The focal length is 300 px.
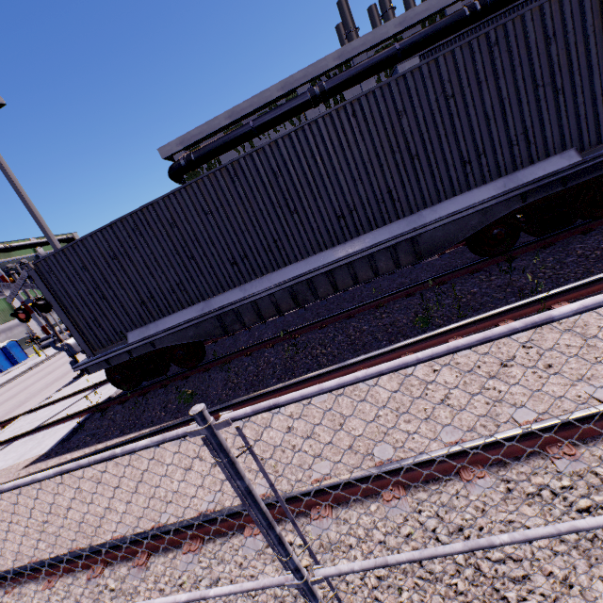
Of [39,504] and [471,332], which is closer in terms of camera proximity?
[471,332]

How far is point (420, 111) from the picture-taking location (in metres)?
5.46

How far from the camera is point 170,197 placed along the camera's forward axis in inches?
249

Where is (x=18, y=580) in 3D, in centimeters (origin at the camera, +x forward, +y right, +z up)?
(373, -350, -345)

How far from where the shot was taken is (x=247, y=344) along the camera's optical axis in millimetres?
8344

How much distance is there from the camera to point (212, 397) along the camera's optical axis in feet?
21.1

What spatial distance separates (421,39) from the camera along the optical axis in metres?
18.1

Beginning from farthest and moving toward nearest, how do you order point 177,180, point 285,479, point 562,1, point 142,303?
point 177,180 > point 142,303 > point 562,1 > point 285,479

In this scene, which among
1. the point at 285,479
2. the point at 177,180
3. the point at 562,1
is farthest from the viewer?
the point at 177,180

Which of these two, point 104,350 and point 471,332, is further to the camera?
point 104,350

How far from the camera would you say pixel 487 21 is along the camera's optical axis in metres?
12.4

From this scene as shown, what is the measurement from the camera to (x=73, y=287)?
7.21 meters

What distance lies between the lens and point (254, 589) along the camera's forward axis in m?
1.61

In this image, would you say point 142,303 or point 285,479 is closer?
point 285,479

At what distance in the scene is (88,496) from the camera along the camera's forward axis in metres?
4.81

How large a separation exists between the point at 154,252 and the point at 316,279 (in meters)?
3.68

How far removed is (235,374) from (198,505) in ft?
11.2

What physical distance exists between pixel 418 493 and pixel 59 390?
1533 cm

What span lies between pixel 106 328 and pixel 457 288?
26.9ft

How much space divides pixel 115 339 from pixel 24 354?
137 feet

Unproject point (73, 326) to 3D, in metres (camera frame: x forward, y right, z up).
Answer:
(7.51, -5.69, -0.62)

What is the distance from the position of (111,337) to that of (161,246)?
9.42 feet

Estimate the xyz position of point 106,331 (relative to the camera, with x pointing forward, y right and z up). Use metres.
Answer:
(7.57, -4.88, -0.74)
